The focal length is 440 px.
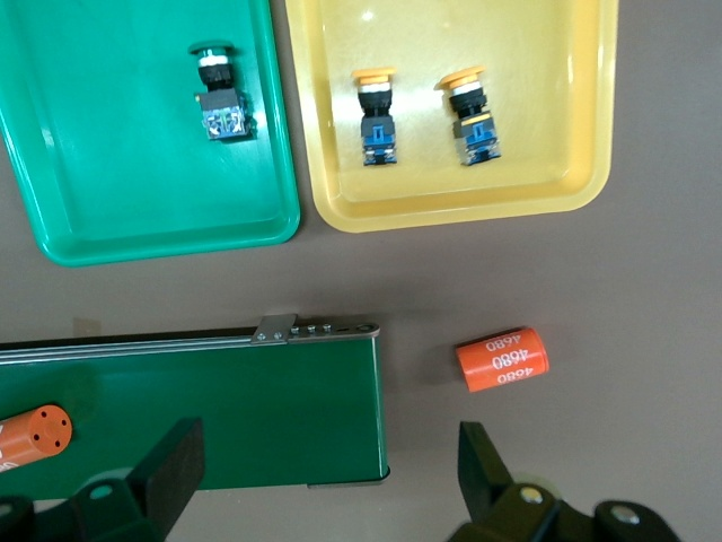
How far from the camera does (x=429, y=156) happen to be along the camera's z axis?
408 millimetres

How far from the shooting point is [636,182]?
410 millimetres

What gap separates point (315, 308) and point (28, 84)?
333 mm

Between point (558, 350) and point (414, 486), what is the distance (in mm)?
226

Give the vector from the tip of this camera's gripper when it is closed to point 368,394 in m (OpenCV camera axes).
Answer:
(0.015, 0.052, 0.239)

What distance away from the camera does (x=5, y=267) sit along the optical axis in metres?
0.440

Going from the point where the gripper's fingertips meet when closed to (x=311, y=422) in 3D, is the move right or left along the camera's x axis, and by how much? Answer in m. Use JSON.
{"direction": "left", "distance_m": 0.038}

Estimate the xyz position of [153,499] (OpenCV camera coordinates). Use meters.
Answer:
(-0.056, 0.060, 0.115)

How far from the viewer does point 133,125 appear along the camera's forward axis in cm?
40.3

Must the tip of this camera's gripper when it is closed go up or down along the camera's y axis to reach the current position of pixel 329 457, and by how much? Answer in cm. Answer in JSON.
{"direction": "down", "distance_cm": 11.8}

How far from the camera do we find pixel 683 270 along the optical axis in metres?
0.433

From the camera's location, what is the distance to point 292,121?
0.402 m

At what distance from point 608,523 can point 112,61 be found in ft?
1.553

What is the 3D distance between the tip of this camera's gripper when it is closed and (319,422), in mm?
259

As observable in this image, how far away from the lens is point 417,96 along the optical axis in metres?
0.394

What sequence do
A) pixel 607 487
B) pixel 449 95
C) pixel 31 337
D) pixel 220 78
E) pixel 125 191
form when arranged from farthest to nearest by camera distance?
pixel 607 487 > pixel 31 337 > pixel 125 191 > pixel 449 95 > pixel 220 78

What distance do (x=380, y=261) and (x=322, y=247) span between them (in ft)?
0.195

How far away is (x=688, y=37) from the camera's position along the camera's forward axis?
1.237 ft

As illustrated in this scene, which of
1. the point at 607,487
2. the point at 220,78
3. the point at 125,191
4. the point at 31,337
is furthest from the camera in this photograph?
the point at 607,487

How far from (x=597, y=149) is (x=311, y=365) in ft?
1.054

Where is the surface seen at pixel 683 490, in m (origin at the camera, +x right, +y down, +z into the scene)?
(0.370, 0.252, 0.502)

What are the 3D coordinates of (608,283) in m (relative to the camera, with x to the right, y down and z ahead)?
(0.247, 0.011, 0.437)

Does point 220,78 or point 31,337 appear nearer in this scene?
point 220,78

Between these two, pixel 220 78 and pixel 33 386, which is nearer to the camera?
pixel 220 78

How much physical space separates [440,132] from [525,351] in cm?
22.2

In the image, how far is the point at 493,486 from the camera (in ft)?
0.369
